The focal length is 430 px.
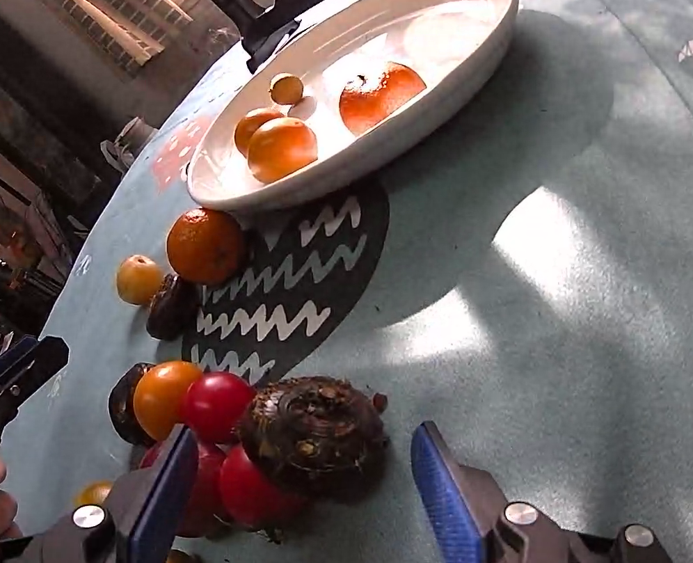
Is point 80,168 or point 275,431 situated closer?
point 275,431

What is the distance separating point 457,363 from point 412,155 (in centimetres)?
11.1

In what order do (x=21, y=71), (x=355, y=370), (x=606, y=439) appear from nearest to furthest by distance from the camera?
1. (x=606, y=439)
2. (x=355, y=370)
3. (x=21, y=71)

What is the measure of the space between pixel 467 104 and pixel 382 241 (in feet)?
0.288

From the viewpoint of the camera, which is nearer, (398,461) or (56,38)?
(398,461)

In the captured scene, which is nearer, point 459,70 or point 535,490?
point 535,490

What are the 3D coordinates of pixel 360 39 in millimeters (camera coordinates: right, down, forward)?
(16, -210, 329)

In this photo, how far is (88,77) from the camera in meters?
1.323

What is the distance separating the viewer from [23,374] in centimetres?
16.6

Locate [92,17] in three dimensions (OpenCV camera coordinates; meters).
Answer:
(-0.691, -0.785, 0.893)

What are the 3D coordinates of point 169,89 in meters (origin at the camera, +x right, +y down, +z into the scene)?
(-0.619, -0.712, 1.347)

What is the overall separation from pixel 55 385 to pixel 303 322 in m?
0.329

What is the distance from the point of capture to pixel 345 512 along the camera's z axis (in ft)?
0.396

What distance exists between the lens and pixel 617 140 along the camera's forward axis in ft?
0.427

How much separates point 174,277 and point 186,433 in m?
0.162

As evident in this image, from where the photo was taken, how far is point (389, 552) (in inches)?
4.13

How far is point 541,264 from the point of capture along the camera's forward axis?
0.415 ft

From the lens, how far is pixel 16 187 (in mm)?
1695

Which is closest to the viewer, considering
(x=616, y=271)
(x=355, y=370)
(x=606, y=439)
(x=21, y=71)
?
(x=606, y=439)

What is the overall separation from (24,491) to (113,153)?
4.124 feet

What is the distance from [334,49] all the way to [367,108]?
202 mm

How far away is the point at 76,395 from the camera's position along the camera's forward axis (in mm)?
302

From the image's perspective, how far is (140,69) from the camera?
3.391 ft
